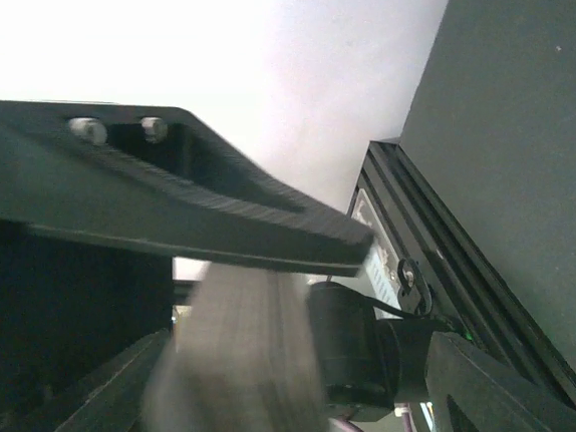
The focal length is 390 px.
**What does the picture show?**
A tilted close-up shows a dark gripper part with two screws, a blurry grey-brown shape below it, black rounded equipment with cables, and a dark grey surface against a pale background.

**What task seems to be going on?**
Unclear; no task is plainly visible

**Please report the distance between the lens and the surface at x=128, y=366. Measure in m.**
About 0.073m.

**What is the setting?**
Indoors, beside a flat dark grey surface and a pale wall

